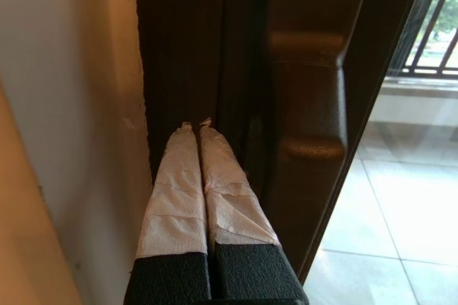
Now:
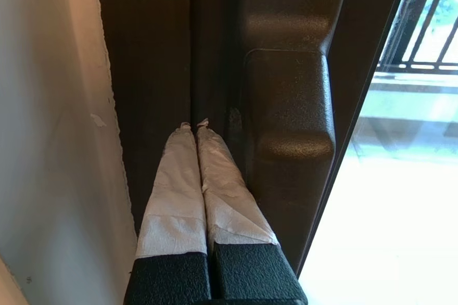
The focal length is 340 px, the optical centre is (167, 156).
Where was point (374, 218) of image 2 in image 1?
[425, 245]
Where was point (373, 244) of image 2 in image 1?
[421, 272]
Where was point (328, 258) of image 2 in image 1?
[370, 279]
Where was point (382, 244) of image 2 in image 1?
[431, 274]
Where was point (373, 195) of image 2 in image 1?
[425, 221]
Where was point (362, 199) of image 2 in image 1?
[413, 224]
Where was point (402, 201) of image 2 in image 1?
out of view
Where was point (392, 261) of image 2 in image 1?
[441, 293]
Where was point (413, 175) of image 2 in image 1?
out of view
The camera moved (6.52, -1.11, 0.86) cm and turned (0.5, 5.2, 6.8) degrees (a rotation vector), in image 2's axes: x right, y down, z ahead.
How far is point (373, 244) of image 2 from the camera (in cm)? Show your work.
In image 1: (421, 272)
Lens distortion: small
Without the rotation = (421, 272) rotated by (-0.5, -5.2, -6.8) degrees = (388, 241)
Parallax in x = 388 − 373 = 15 px
Pixels from centre = 388 − 167 = 221 px
Depth = (focal length × move right − pixels from centre × move ahead) ÷ parallax = (340 × 6.52 − 221 × 0.86) ÷ 15 = (2216.8 − 190.06) ÷ 15 = 2026.74 ÷ 15 = 135.1 cm
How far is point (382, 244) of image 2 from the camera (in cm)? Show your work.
In image 1: (431, 274)
Lens distortion: small
Without the rotation = (431, 274) rotated by (-0.5, -5.2, -6.8) degrees = (397, 241)
Parallax in x = 397 − 382 = 15 px
Pixels from centre = 397 − 167 = 230 px
Depth = (focal length × move right − pixels from centre × move ahead) ÷ parallax = (340 × 6.52 − 230 × 0.86) ÷ 15 = (2216.8 − 197.8) ÷ 15 = 2019 ÷ 15 = 134.6 cm
